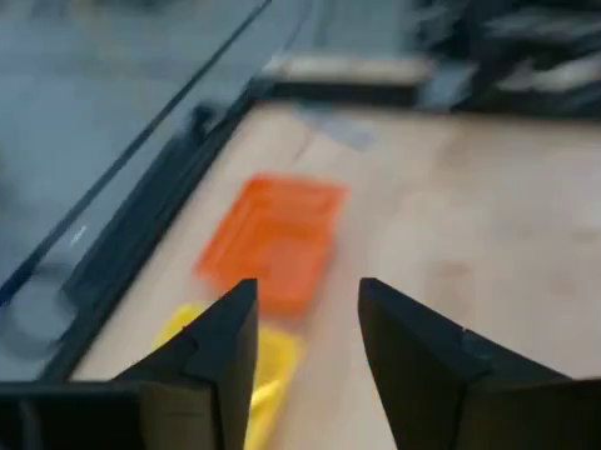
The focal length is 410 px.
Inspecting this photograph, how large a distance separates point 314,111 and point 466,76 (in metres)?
0.240

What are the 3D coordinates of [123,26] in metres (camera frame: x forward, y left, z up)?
(3.561, 1.607, 1.798)

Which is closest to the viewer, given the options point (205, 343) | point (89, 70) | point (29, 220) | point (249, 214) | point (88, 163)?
point (205, 343)

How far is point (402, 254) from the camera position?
44.6 cm

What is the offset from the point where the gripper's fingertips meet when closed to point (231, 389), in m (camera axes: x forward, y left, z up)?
(-0.041, 0.015, -0.008)

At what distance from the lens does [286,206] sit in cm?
48.8

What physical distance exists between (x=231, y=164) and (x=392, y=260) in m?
0.274

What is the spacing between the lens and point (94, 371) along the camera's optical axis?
0.368 m

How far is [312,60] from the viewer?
0.768 m

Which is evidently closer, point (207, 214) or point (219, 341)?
point (219, 341)

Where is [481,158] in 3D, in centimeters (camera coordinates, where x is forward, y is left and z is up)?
(54.8, -23.7, 8.8)

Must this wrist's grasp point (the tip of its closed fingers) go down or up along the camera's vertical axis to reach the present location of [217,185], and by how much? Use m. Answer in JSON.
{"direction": "up", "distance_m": 0.074}

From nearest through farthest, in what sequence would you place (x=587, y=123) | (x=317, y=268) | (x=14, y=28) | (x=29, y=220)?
(x=317, y=268) → (x=587, y=123) → (x=29, y=220) → (x=14, y=28)

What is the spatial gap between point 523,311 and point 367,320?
0.352 meters

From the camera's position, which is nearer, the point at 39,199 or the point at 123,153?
the point at 39,199

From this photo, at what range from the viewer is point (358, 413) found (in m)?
0.333

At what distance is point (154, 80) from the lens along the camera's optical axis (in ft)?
9.076

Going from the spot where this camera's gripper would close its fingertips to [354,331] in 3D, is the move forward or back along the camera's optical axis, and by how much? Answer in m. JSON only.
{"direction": "forward", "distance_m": 0.274}

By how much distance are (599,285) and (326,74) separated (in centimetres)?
51.4

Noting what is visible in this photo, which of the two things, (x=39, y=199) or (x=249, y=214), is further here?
(x=39, y=199)

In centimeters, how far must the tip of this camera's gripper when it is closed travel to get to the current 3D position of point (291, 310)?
29.5

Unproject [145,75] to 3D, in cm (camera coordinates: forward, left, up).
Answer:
(282.4, 110.7, 106.9)

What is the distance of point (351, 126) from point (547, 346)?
1.282ft

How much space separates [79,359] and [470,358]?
40.8cm

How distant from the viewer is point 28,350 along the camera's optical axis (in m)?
1.372

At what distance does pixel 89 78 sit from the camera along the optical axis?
9.472 feet

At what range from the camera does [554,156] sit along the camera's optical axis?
21.18 inches
